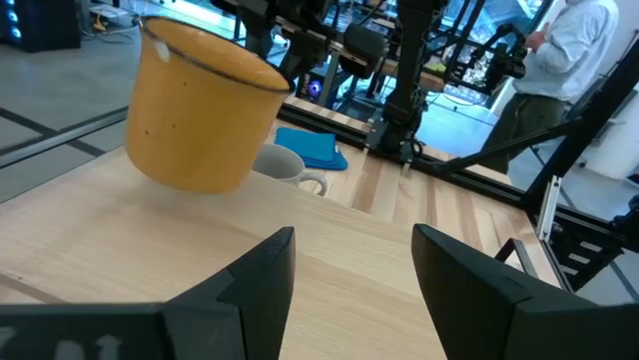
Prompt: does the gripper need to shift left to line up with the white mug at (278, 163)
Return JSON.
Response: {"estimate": true}

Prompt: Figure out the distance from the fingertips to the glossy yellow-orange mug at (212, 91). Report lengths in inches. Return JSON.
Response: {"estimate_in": 5.9}

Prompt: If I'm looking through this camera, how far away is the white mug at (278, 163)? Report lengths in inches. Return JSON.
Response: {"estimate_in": 21.1}

